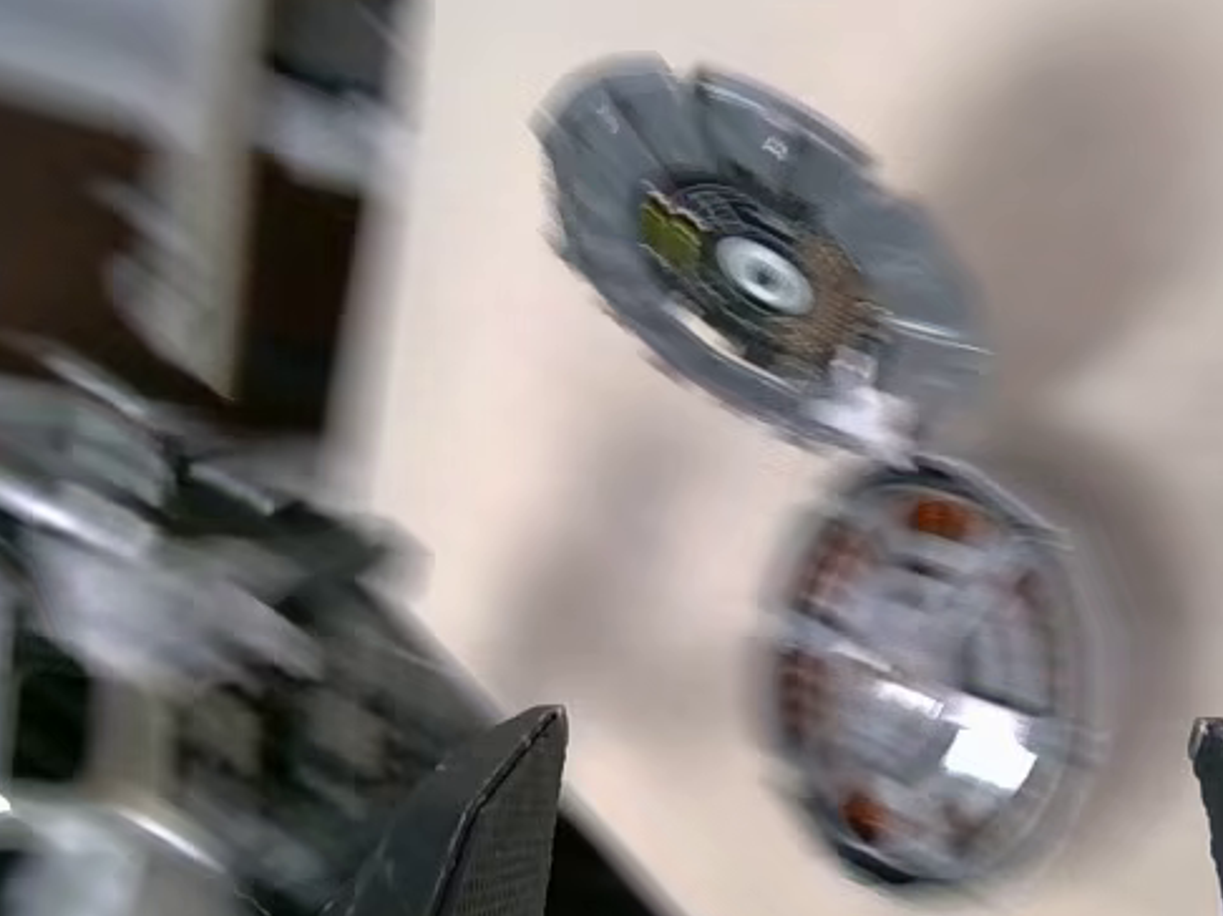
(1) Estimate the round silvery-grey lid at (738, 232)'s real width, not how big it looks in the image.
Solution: 78 millimeters wide.
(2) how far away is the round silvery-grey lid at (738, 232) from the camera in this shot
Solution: 155 millimeters from the camera.
